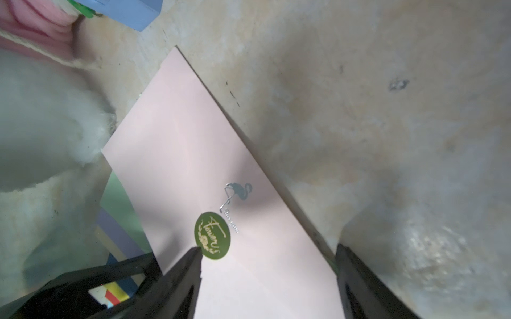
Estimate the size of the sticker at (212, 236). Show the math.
True size ≈ 3.5 cm
Edges: (212, 212), (212, 259)
Size in the image = 259 - 212 = 47 px
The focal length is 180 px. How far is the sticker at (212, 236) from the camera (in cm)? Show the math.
Distance from the camera = focal length × true size / size in the image = 180 × 3.5 / 47 = 13.4 cm
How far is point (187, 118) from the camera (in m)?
0.131
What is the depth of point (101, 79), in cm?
17.2
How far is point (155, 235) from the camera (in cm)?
15.9
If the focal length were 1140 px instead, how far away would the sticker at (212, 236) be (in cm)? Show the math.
Distance from the camera = focal length × true size / size in the image = 1140 × 3.5 / 47 = 84.9 cm
